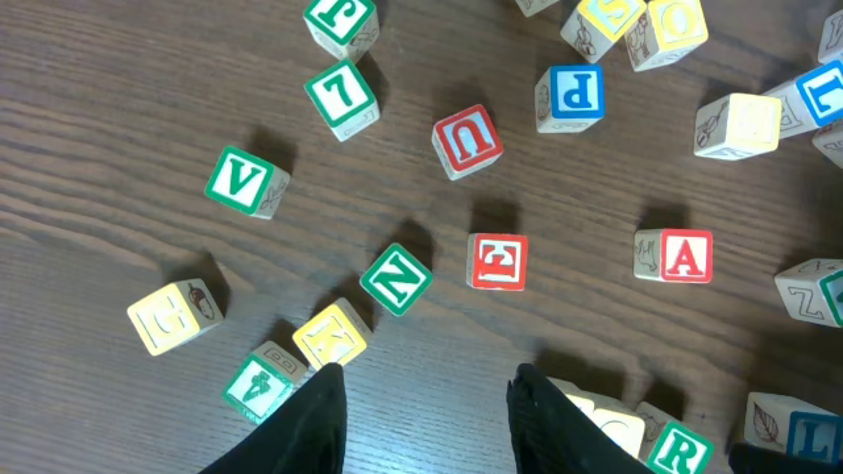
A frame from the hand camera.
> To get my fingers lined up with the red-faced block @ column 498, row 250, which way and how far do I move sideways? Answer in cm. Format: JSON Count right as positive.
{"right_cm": 4.1}
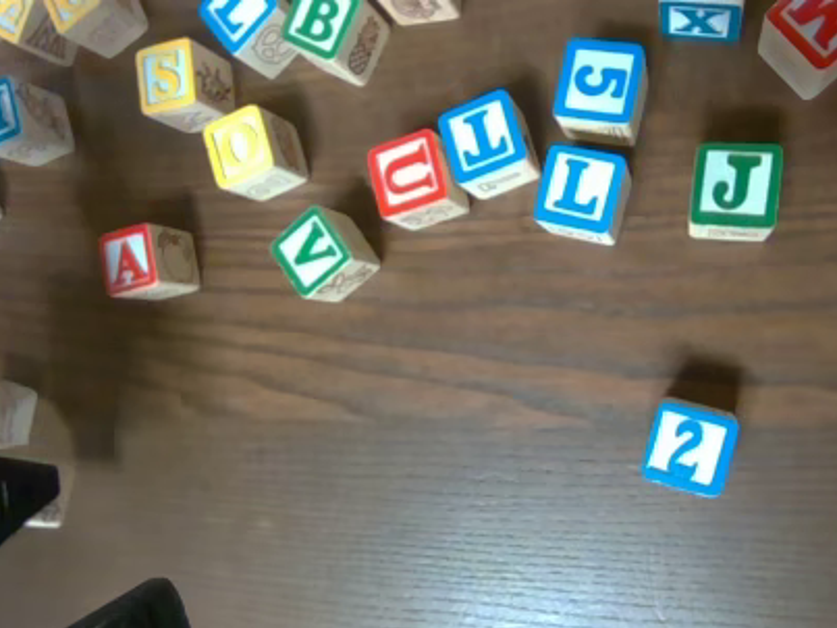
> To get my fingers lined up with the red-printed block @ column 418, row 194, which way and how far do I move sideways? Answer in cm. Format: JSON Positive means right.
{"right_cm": -3.7}
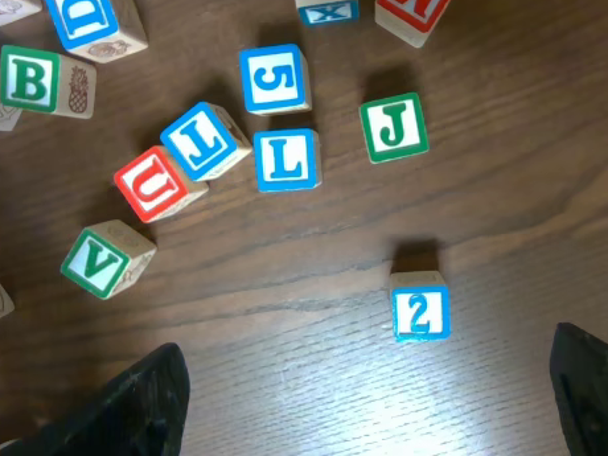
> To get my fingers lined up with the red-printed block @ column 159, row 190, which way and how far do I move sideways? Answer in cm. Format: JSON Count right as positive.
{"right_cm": -10.2}
